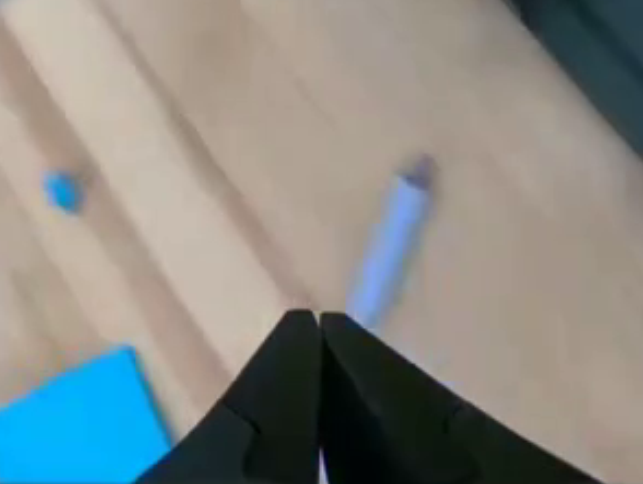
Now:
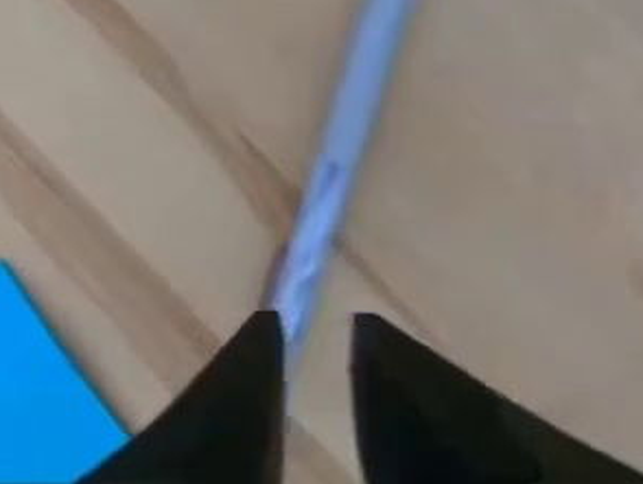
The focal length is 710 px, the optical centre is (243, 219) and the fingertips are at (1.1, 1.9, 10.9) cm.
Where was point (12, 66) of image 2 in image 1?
[157, 213]
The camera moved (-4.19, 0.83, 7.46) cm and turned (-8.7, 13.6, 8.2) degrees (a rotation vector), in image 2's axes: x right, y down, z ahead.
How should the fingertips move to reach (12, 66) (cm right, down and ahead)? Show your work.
In image 1: (157, 213)
Lens distortion: small
Corrected for the turn = (157, 213) rotated by (8.7, -13.6, -8.2) degrees = (-33, 126)
Shift in y = 126 - 66 = 60 px
Pixels from centre = 126 - 219 = -93 px
Depth = (focal length × move down - pixels from centre × move ahead) / shift = (710 × 0.83 - (-93) × 7.46) / 60 = (589.3 - (-693.78)) / 60 = 1283.08 / 60 = 21.4 cm
Right of the camera = (x - centre x) × depth / focal length = (12 - 243) × 21.4 / 710 = -7.0 cm
Down from the camera = (y - centre y) × depth / focal length = (66 - 219) × 21.4 / 710 = -4.6 cm
Offset = (right, down, depth) - fingertips = (-7.0, -4.6, 21.4) - (1.1, 1.9, 10.9) = (-8.1, -6.5, 10.5) cm
If I closed now, would that point be between the fingertips? no
